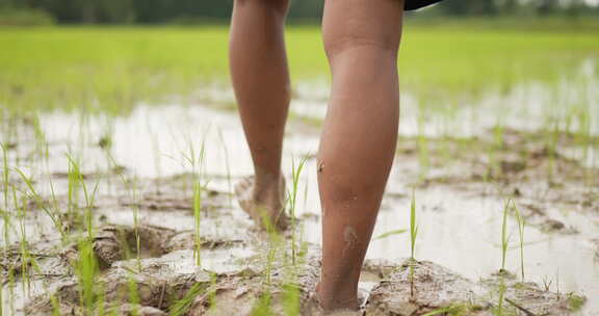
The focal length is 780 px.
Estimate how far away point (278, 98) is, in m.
1.402
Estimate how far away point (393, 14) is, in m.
1.082
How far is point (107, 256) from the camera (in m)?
1.229
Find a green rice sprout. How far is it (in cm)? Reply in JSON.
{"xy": [413, 239], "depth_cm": 113.1}
